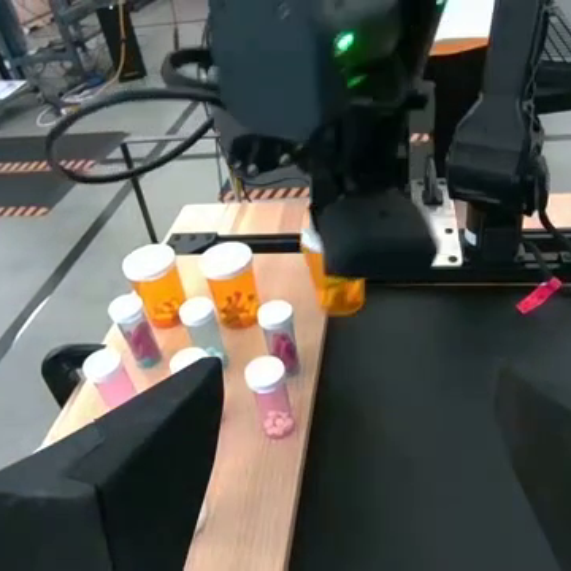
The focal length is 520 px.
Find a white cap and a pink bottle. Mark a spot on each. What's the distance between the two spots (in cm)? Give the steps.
White cap: at (148, 262), depth ≈ 44.6 cm
Pink bottle: at (265, 370), depth ≈ 33.8 cm
Offset in the image plane ≈ 13.6 cm
Depth offset = 44.6 − 33.8 = 10.8 cm
Straight-line distance = √(offset in the image plane² + depth offset²) = √(13.6² + 10.8²) = 17.4 cm
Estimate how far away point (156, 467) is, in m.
0.072
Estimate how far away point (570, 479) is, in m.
0.080
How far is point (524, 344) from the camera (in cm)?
46.7
